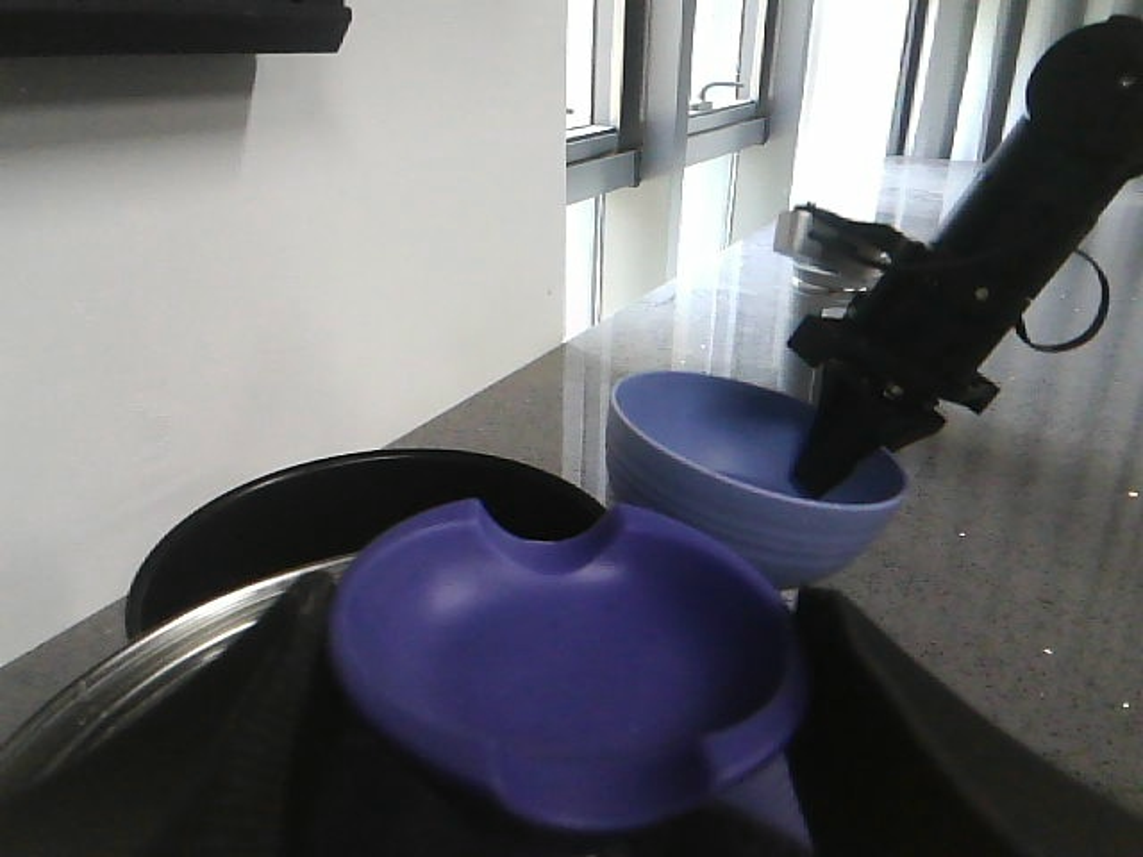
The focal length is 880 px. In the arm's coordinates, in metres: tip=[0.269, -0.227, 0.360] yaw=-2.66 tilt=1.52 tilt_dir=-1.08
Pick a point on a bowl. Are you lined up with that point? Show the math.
Bowl: at (704, 447)
Spot straight below the gripper: (569, 642)
Gap right in the picture ≈ 0.072 m
Gap up in the picture ≈ 0.332 m
Picture right, in the arm's axes = (cos(yaw), sin(yaw)) = (cos(-2.66), sin(-2.66)) = (-0.886, -0.463)
Picture up, in the arm's axes = (-sin(yaw), cos(yaw)) = (0.463, -0.886)
Move = gap right · picture right + gap up · picture up = 0.072 · (-0.886, -0.463) + 0.332 · (0.463, -0.886) = (0.090, -0.327) m
Goal = tip + move = (0.269, -0.227) + (0.090, -0.327) = (0.359, -0.554) m
Length of the move = √(0.090² + (-0.327)²) = 0.339 m
Lined up (within 0.02 m)? 0.339 ≥ 0.02, so no
